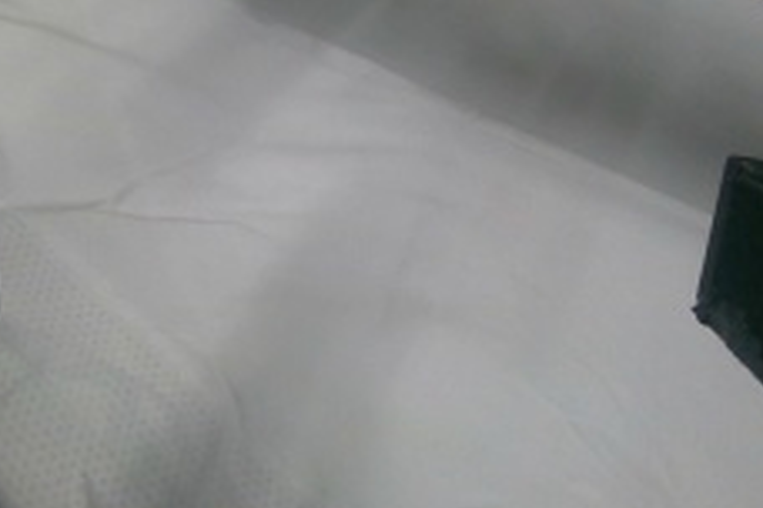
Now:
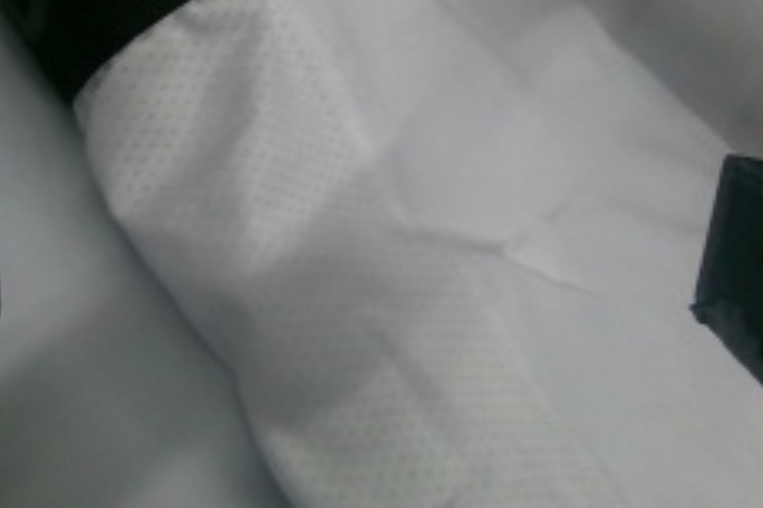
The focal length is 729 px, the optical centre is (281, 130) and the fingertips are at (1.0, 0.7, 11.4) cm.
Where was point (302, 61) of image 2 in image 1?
out of view
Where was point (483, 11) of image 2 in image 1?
[115, 30]
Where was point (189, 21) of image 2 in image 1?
out of view
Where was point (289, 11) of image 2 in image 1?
out of view
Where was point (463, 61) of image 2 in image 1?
[84, 72]
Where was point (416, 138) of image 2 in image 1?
[18, 140]
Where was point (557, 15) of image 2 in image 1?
[198, 13]
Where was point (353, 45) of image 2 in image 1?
out of view
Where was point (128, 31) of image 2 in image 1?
out of view
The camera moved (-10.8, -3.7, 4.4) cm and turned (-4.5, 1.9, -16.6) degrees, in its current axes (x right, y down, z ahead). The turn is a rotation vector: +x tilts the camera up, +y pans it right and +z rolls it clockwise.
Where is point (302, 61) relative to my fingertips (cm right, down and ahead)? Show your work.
Same point in image 1: out of view, so can't triangulate
Estimated depth: about 14.0 cm
Right of the camera = (x - centre x) * depth / focal length = (302 - 281) * 14.0 / 729 = 0.4 cm
Down from the camera = (y - centre y) * depth / focal length = (61 - 130) * 14.0 / 729 = -1.3 cm
Offset = (right, down, depth) - fingertips = (0.4, -1.3, 14.0) - (1.0, 0.7, 11.4) = (-0.6, -2.0, 2.6) cm
Between the fingers? no
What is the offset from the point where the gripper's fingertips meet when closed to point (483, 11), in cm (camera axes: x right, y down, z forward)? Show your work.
Same point in image 1: (115, 30)
Lens distortion: small
With the camera's turn undone = (115, 30) rotated by (4.5, -1.9, 16.6) degrees = (132, -77)
Parallax in x = 132 - 483 = -351 px
Pixels from centre = 132 - 281 = -149 px
Depth = (focal length * move right - pixels from centre * move ahead) / parallax = (729 * (-10.8) - (-149) * 4.4) / (-351) = (-7873.2 - (-655.6)) / (-351) = -7217.6 / (-351) = 20.6 cm
Right of the camera = (x - centre x) * depth / focal length = (483 - 281) * 20.6 / 729 = 5.7 cm
Down from the camera = (y - centre y) * depth / focal length = (11 - 130) * 20.6 / 729 = -3.4 cm
Offset = (right, down, depth) - fingertips = (5.7, -3.4, 20.6) - (1.0, 0.7, 11.4) = (4.7, -4.1, 9.2) cm
Between the fingers? no
